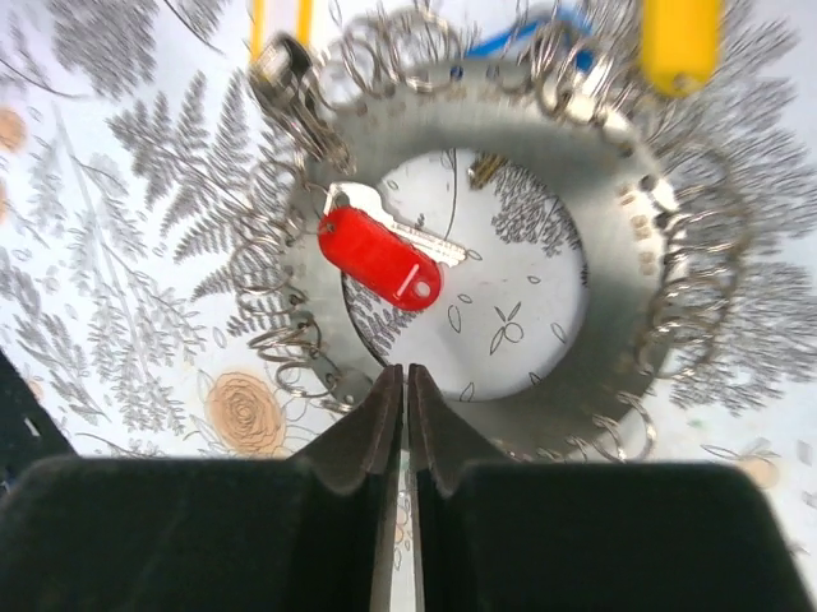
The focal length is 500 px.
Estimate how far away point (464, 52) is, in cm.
15.6
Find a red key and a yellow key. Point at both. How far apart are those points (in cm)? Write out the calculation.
Red key: at (355, 242), depth ≈ 17.6 cm
Yellow key: at (679, 28), depth ≈ 12.8 cm
Difference in the image plane ≈ 10.1 cm
Depth difference = 17.6 - 12.8 = 4.8 cm
Total distance = sqrt(difference in the image plane^2 + depth difference^2) = sqrt(10.1^2 + 4.8^2) = 11.2 cm
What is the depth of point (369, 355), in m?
0.190
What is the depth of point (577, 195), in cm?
15.4
